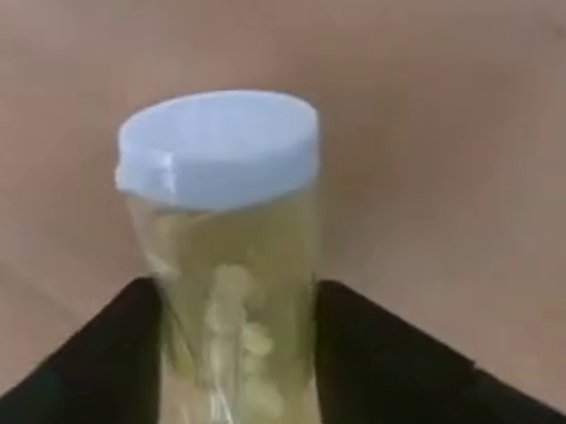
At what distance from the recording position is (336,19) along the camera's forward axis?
9.0 cm

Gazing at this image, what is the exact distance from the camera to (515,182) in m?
0.10

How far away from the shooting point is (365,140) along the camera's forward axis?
0.10m

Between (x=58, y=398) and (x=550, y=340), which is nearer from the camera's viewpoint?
(x=58, y=398)

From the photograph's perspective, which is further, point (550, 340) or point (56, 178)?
point (550, 340)

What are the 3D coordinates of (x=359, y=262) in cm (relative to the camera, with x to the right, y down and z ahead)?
(1.1, 0.8, 10.5)

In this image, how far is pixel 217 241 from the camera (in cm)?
8.8

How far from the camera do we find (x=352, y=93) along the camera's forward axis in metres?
0.09

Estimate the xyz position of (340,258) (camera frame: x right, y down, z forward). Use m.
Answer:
(0.008, 0.007, 0.104)

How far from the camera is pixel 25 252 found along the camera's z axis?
9.6 centimetres

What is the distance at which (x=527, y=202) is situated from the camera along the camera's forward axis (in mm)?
105

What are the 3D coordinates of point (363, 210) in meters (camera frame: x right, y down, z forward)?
(0.011, 0.000, 0.101)

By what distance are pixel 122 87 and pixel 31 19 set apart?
0.048ft

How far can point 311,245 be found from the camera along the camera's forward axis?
3.92 inches

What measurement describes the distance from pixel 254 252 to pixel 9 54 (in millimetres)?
42

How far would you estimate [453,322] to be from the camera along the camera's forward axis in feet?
0.37

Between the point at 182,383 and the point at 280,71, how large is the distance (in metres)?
0.05

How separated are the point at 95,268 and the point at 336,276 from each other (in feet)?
0.12

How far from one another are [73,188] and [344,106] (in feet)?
0.13

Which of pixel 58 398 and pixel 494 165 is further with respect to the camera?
pixel 494 165

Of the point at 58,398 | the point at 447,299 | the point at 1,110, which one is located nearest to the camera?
the point at 58,398

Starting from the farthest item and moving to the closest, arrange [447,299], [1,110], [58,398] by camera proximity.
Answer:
[447,299], [1,110], [58,398]

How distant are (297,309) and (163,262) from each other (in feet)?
0.07
